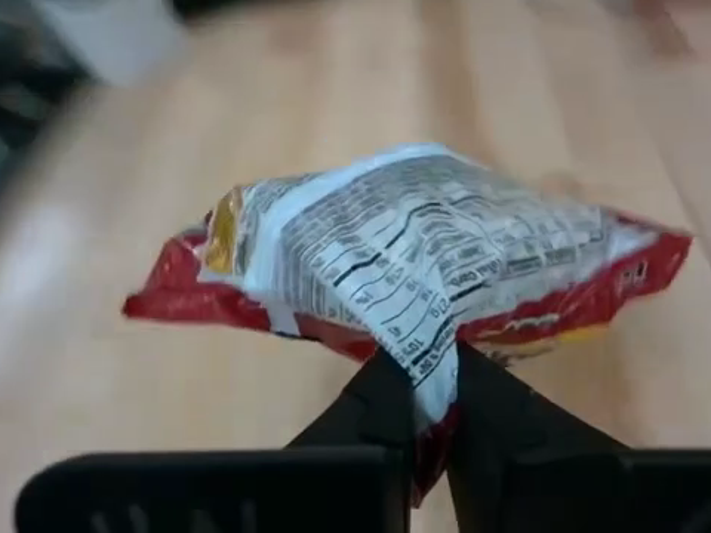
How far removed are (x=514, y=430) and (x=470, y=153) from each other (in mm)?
234

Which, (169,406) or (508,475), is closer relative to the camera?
(508,475)

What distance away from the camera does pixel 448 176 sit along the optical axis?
0.122m

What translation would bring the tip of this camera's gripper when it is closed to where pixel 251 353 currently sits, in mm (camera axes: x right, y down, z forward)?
(-66, 22, 128)

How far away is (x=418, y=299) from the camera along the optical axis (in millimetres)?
96

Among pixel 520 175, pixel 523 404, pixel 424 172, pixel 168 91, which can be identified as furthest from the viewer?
pixel 168 91

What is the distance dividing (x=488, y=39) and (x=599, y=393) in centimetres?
26.5

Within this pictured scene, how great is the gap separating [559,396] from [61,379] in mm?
250

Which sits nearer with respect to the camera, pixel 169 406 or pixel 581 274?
pixel 581 274

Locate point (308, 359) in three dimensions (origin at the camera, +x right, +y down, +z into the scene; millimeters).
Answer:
(-22, 43, 225)

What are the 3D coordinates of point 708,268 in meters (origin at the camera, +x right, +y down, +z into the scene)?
(0.149, 0.001, 0.193)

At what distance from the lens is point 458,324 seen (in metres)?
0.096

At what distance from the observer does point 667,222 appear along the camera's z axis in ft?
0.694

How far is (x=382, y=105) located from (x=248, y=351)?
18.8cm

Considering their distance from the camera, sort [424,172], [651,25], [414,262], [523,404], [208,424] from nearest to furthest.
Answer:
1. [523,404]
2. [414,262]
3. [424,172]
4. [208,424]
5. [651,25]

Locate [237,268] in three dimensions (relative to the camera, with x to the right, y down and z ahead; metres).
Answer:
(-0.029, 0.001, 0.121)

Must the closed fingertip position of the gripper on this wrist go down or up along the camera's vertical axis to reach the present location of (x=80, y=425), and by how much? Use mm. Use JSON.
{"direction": "down", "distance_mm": 58}

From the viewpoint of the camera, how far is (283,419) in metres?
0.211

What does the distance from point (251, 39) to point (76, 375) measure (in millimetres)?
324

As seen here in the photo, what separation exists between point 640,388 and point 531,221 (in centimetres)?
10.7

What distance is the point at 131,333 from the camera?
26.7 cm

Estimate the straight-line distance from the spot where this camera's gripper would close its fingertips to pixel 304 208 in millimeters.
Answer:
44

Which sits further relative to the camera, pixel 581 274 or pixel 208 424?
pixel 208 424

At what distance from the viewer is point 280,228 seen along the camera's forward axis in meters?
0.112

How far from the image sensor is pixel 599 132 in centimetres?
25.6

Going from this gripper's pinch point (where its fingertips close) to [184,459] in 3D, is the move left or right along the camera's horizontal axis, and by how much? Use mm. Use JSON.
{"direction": "left", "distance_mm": 28}

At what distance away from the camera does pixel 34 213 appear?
0.366 meters
